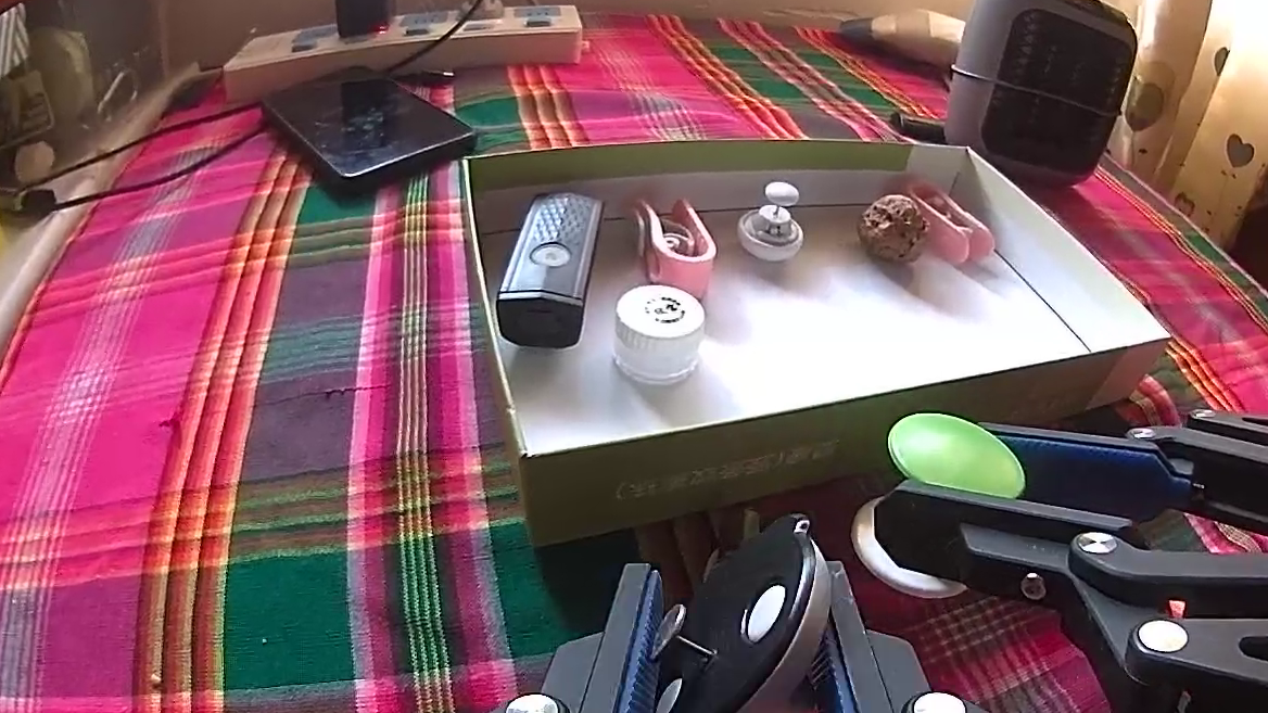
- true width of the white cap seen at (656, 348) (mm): 26
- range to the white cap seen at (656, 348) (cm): 20
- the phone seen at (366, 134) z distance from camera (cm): 28
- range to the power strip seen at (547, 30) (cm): 38
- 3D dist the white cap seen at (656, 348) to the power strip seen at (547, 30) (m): 0.31
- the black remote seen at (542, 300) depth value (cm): 19
